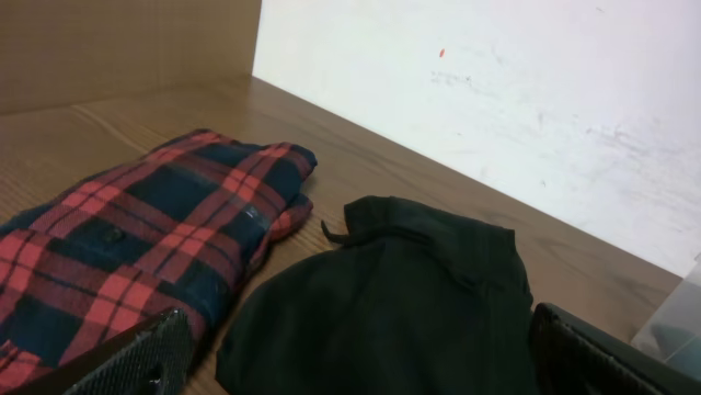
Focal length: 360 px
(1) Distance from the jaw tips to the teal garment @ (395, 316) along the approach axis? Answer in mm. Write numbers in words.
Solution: One hundred eighteen millimetres
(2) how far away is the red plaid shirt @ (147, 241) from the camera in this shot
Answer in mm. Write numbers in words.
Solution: Two hundred thirty-nine millimetres
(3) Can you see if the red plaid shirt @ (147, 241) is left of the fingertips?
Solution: Yes
